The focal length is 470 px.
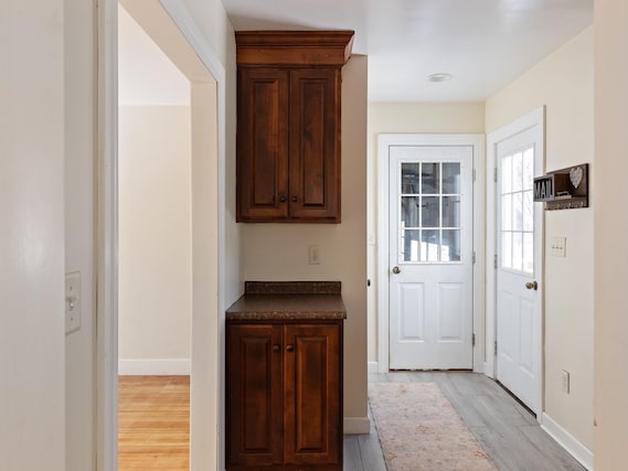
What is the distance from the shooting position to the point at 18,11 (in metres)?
0.59

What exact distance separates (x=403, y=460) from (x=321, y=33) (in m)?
2.49

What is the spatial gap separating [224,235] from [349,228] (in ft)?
3.08

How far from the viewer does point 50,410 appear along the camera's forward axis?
66 cm

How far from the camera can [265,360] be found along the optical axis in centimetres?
239

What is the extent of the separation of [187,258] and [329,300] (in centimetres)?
202

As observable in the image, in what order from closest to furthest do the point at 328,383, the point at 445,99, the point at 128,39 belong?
1. the point at 328,383
2. the point at 128,39
3. the point at 445,99

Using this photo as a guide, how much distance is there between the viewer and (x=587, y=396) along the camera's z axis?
8.60 ft

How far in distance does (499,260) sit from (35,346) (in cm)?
387

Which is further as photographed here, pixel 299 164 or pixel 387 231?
pixel 387 231

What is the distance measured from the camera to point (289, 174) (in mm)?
2780

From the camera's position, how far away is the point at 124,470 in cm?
268

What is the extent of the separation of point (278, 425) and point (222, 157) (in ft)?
4.54

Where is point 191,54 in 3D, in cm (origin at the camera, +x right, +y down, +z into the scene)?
(-49, -72, 189)

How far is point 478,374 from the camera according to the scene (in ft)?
13.7

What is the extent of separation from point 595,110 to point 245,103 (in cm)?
229

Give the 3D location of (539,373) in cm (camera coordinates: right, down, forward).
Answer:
(156, 95, 321)

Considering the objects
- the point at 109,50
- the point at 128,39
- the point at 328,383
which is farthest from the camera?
the point at 128,39

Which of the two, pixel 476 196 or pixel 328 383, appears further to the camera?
pixel 476 196

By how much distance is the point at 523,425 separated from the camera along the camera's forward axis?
124 inches

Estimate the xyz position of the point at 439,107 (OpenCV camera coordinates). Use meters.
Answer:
(1.14, -1.16, 4.21)

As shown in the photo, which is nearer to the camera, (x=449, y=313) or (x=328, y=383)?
(x=328, y=383)

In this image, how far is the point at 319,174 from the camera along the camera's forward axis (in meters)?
2.78
